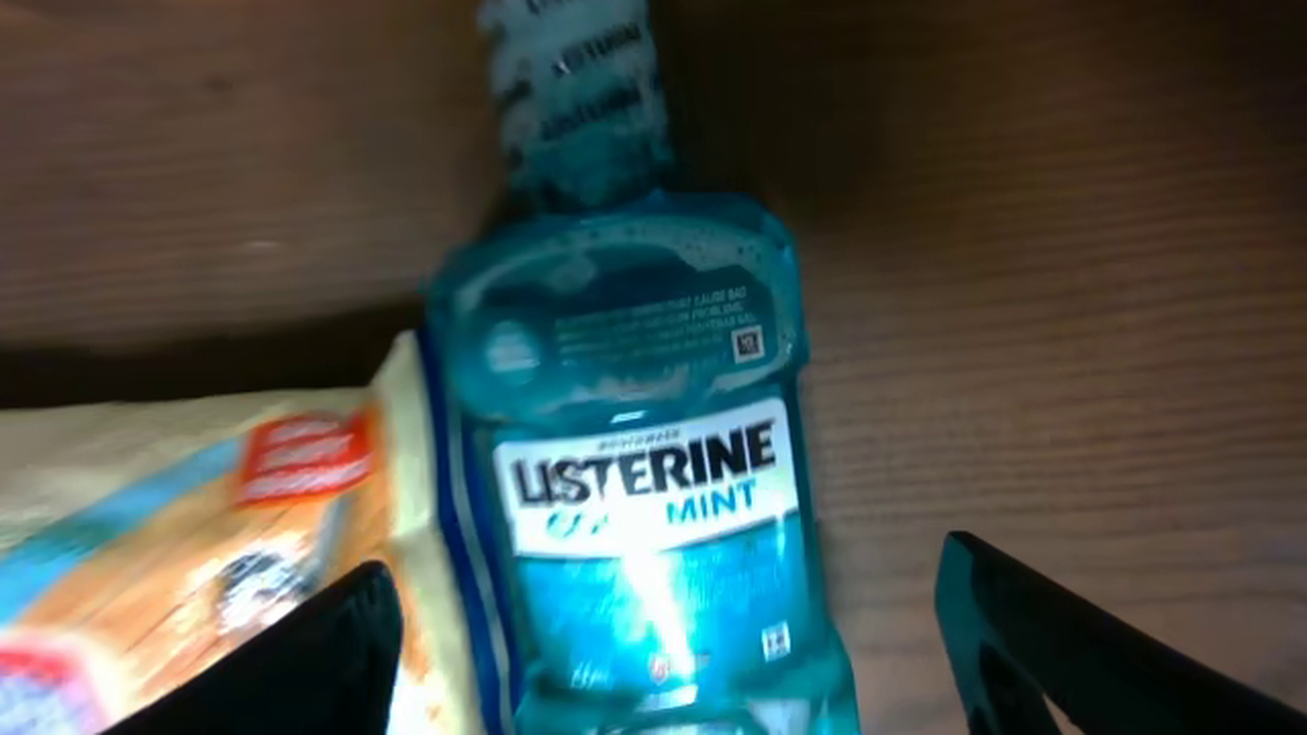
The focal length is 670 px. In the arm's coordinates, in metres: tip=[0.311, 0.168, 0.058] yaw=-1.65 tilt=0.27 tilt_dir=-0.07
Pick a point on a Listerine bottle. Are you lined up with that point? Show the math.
Listerine bottle: pixel (619, 337)
Going straight down, the gripper lands at: (648, 521)
Error right in the image ≈ -0.006 m
Error up in the image ≈ 0.035 m
Image right, in the arm's axes = (cos(yaw), sin(yaw)) = (cos(-1.65), sin(-1.65)) = (-0.079, -0.997)
Image up, in the arm's axes = (-sin(yaw), cos(yaw)) = (0.997, -0.079)
Move = error right · image right + error up · image up = -0.006 · (-0.079, -0.997) + 0.035 · (0.997, -0.079) = (0.035, 0.003) m
Target = tip + move = (0.311, 0.168) + (0.035, 0.003) = (0.346, 0.171) m
Length of the move = √(0.035² + 0.003²) = 0.035 m
Lined up (within 0.02 m)? 0.035 ≥ 0.02, so no
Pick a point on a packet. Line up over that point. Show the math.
Packet: pixel (192, 509)
Going straight down, the gripper lands at: (648, 521)
Error right in the image ≈ -0.081 m
Error up in the image ≈ 0.005 m
Image right, in the arm's axes = (cos(yaw), sin(yaw)) = (cos(-1.65), sin(-1.65)) = (-0.079, -0.997)
Image up, in the arm's axes = (-sin(yaw), cos(yaw)) = (0.997, -0.079)
Move = error right · image right + error up · image up = -0.081 · (-0.079, -0.997) + 0.005 · (0.997, -0.079) = (0.011, 0.080) m
Target = tip + move = (0.311, 0.168) + (0.011, 0.080) = (0.322, 0.248) m
Length of the move = √(0.011² + 0.080²) = 0.081 m
Lined up before the move (within 0.02 m)? 0.081 ≥ 0.02, so no
